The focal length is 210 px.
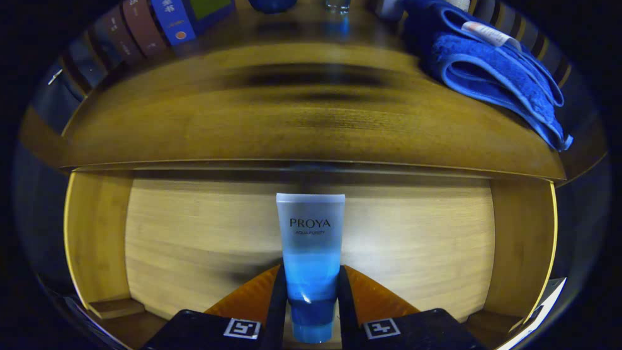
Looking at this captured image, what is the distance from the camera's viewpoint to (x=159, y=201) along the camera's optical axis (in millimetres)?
206

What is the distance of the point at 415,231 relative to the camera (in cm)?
19.4

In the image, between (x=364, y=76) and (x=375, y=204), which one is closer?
(x=364, y=76)

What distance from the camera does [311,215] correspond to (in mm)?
108

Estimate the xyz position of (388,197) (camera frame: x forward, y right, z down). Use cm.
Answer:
(20.5, 8.2, 2.6)

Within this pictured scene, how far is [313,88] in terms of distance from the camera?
0.423 feet

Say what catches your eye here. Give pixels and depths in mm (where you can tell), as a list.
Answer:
- open wooden drawer [96,237]
- folded blue towel [489,70]
- wooden countertop [259,124]: 118 mm

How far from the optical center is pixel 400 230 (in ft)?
0.637

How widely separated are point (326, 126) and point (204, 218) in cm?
17.3

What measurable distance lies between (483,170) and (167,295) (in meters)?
0.347

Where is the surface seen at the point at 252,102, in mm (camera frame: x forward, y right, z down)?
(126, -39, -56)

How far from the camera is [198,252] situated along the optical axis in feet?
0.607

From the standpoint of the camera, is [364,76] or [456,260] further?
[456,260]

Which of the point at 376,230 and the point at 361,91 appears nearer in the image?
the point at 361,91

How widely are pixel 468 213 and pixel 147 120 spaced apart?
1.174 feet

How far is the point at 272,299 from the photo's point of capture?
87mm

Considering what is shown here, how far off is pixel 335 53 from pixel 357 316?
0.209 metres

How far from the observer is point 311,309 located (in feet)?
0.357
